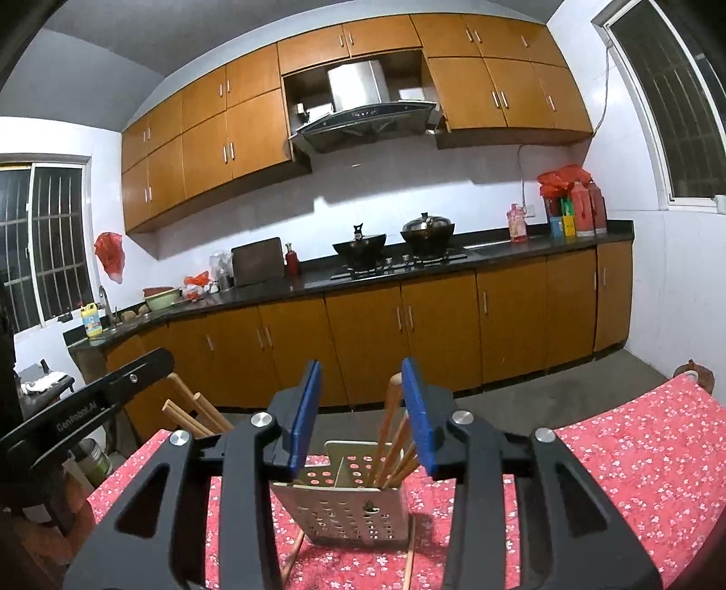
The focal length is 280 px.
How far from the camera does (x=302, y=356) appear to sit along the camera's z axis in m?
1.477

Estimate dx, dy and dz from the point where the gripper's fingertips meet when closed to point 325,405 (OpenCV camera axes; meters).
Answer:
(-0.219, 0.615, 1.420)

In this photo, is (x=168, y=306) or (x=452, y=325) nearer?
(x=452, y=325)

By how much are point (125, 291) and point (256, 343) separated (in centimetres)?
136.8

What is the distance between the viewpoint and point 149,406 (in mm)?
1227

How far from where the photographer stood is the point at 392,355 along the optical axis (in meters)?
1.420

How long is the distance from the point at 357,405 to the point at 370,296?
0.669 metres

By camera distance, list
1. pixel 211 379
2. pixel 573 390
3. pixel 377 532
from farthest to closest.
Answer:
pixel 211 379 > pixel 573 390 > pixel 377 532

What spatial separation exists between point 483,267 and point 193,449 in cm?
138.5

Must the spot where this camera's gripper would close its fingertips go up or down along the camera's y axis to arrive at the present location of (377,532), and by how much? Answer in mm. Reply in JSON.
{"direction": "down", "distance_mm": 222}

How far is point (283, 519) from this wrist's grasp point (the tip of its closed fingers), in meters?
0.340

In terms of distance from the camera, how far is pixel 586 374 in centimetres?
122.5

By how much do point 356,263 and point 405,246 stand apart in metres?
0.435

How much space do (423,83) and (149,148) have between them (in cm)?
212.9

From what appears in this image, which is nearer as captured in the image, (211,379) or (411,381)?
(411,381)

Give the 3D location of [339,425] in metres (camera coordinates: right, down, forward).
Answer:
(-0.127, 0.724, 1.430)

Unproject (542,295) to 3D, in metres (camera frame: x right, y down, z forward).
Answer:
(0.955, 0.003, 1.265)

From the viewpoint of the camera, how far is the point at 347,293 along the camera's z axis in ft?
4.508

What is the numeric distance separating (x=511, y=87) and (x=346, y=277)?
1589 mm

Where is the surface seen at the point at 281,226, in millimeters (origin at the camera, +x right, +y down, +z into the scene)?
(-584, -490, 1923)

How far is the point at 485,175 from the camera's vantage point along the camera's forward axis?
1.689 metres

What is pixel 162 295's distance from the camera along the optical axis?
183.0cm

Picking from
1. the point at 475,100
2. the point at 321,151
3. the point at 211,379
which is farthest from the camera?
the point at 321,151

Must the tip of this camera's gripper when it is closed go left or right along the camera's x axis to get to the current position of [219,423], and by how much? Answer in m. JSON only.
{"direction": "left", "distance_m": 0.120}

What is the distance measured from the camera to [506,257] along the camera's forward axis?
49.36 inches

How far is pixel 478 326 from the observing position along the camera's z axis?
1.341 metres

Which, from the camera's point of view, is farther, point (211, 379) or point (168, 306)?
point (168, 306)
